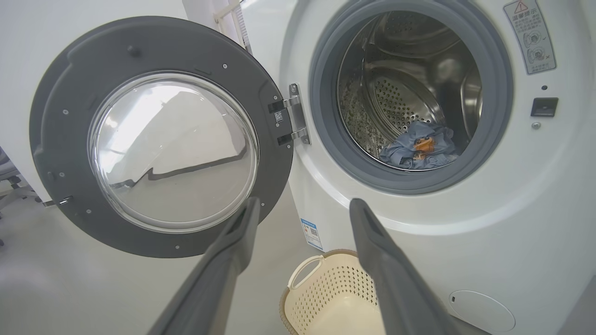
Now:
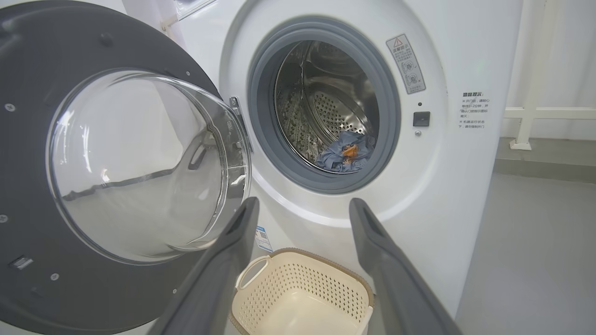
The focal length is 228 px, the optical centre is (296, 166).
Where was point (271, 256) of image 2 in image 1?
[324, 256]
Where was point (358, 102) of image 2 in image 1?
[430, 88]
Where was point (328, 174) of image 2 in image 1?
[395, 171]
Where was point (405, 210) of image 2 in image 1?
[503, 220]
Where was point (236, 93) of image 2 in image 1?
[297, 79]
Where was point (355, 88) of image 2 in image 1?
[427, 72]
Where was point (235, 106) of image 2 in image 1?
[295, 93]
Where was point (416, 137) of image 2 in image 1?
[533, 129]
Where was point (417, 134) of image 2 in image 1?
[535, 126]
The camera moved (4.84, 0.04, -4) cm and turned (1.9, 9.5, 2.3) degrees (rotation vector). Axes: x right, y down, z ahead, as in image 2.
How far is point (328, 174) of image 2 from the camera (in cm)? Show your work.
In image 1: (395, 171)
Lens distortion: small
Corrected for the turn = (395, 171) rotated by (-1.9, -9.5, -2.3) degrees = (353, 175)
Disparity in x = 353 - 328 = 25 px
Pixels from centre = 353 - 296 = 57 px
Depth = (focal length × move right - pixels from centre × move ahead) / disparity = (228 × 4.84 - 57 × (-4)) / 25 = (1103.52 - (-228)) / 25 = 1331.52 / 25 = 53.3 cm
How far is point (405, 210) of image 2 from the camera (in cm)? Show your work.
In image 1: (503, 220)
Lens distortion: too large to triangulate
Depth by eye ≈ 37.7 cm
